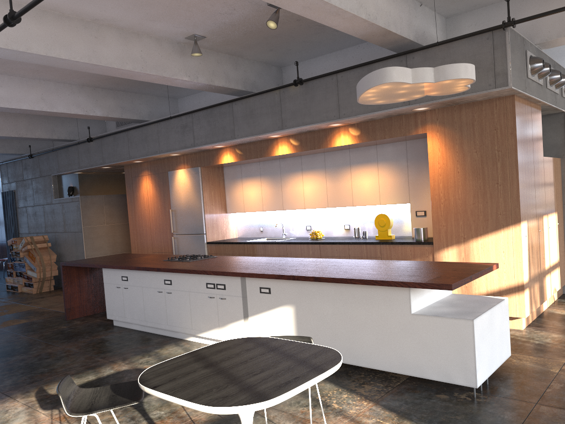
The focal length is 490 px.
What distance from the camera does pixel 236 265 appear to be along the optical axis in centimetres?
593

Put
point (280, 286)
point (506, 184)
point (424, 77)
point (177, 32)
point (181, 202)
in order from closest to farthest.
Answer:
point (424, 77)
point (280, 286)
point (506, 184)
point (177, 32)
point (181, 202)

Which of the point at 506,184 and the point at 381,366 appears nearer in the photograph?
the point at 381,366

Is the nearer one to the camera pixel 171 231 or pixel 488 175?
pixel 488 175

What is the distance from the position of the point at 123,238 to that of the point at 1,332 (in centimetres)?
445

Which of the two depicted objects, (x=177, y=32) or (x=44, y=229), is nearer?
(x=177, y=32)

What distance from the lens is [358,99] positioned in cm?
482

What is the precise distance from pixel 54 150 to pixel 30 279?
9.92ft

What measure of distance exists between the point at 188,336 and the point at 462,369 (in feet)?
11.9

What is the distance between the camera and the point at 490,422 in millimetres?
3545

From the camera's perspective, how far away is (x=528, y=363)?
183 inches

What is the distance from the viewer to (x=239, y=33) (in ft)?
21.4

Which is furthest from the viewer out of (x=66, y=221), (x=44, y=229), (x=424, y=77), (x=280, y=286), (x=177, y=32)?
(x=44, y=229)

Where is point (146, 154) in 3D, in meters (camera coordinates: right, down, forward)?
(-2.96, -1.28, 9.22)

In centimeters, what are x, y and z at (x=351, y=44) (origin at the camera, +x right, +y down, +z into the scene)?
(71, -267, 732)

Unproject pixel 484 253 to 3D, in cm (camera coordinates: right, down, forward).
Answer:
(217, 37, 587)

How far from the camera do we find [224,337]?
5.77 metres

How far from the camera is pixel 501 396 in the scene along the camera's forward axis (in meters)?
3.96

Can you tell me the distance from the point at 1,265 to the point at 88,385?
14.6 metres

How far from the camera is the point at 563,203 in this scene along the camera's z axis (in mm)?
7301

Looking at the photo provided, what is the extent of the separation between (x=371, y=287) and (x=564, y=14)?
400 centimetres

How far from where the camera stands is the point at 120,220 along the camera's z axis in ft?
38.5

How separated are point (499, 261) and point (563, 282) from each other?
211cm
